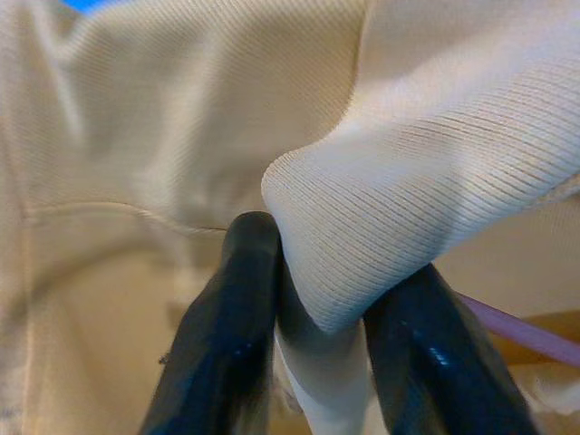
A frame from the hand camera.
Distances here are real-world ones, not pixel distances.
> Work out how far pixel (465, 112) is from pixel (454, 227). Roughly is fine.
Around 0.02 meters
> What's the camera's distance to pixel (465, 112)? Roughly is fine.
Around 0.06 meters
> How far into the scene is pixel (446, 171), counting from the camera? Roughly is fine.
Around 0.06 meters
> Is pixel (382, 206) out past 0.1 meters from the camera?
No
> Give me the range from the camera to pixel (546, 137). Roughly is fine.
Around 0.06 meters
